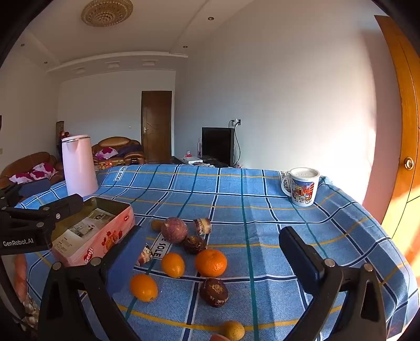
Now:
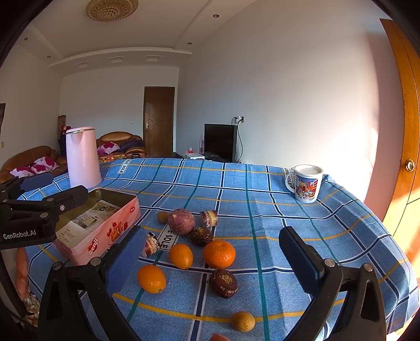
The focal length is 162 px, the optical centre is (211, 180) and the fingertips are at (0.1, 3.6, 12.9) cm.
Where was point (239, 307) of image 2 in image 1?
[230, 316]
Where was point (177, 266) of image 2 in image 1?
[169, 274]
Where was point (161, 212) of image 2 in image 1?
[155, 220]
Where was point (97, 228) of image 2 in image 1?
[92, 237]
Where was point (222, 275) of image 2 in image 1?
[212, 284]
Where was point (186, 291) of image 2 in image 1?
[177, 300]
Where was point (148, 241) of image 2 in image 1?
[141, 250]
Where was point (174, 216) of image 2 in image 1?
[166, 225]
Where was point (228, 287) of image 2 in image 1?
[218, 297]
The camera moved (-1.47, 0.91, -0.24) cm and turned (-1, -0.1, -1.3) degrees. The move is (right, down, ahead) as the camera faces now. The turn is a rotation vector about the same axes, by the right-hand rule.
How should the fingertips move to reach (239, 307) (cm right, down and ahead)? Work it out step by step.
Match in image 1: (230, 316)
Lens distortion: too large to triangulate
Depth ≈ 14.9 cm
Right of the camera ≈ 3.3 cm
Down from the camera ≈ 15.3 cm
From the fingertips = (right, down, depth) − fingertips = (3.3, 15.3, 14.9) − (0.1, 3.6, 12.9) = (3.2, 11.7, 2.0) cm
Between the fingers? no
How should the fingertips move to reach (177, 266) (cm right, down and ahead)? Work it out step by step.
Match in image 1: (169, 274)
Lens distortion: too large to triangulate
Depth ≈ 20.3 cm
Right of the camera ≈ -4.9 cm
Down from the camera ≈ 12.1 cm
From the fingertips = (right, down, depth) − fingertips = (-4.9, 12.1, 20.3) − (0.1, 3.6, 12.9) = (-5.0, 8.5, 7.4) cm
Between the fingers? no
